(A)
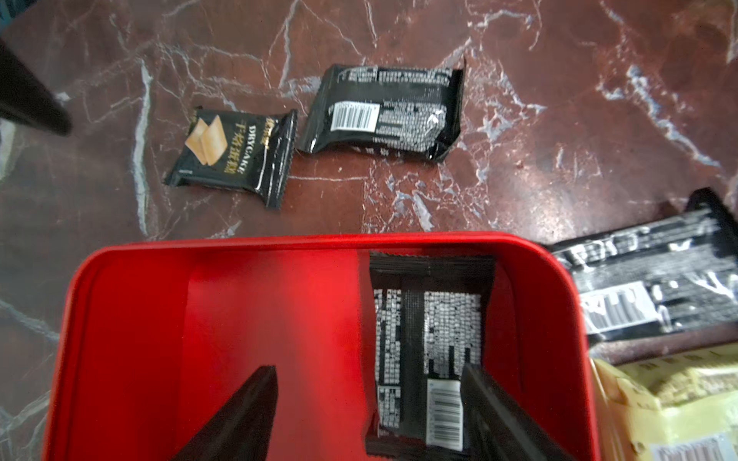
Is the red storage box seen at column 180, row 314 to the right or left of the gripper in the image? Left
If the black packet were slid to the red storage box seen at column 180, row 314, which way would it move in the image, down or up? Down
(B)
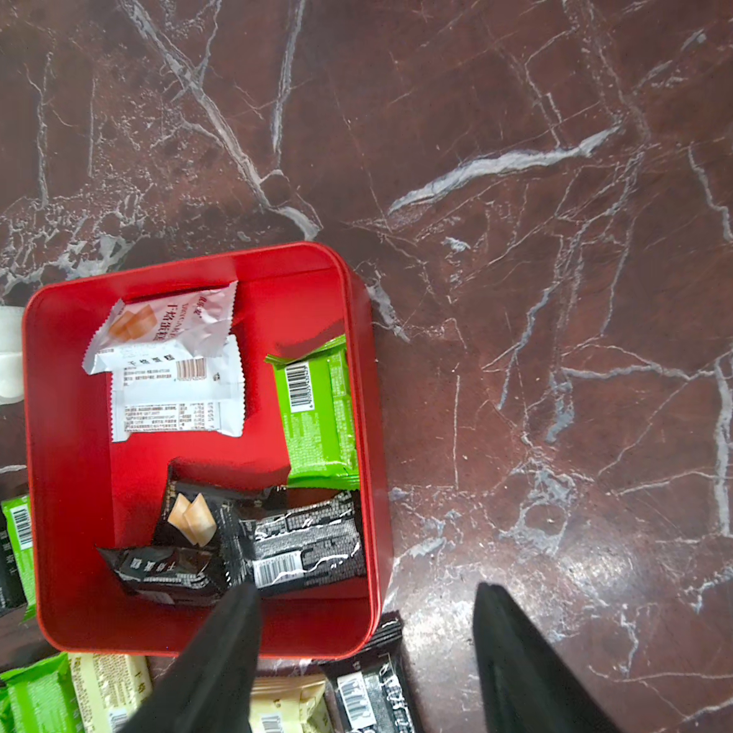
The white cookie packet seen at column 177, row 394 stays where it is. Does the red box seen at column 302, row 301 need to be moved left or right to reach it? Left
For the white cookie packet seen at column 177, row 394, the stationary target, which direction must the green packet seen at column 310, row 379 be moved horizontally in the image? Left
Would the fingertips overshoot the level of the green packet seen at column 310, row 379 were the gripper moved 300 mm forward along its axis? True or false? True
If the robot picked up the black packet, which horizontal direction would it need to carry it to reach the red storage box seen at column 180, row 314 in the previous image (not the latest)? Left
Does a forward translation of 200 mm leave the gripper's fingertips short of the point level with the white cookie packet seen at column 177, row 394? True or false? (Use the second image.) False
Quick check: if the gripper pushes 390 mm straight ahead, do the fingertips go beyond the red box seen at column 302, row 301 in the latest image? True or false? True
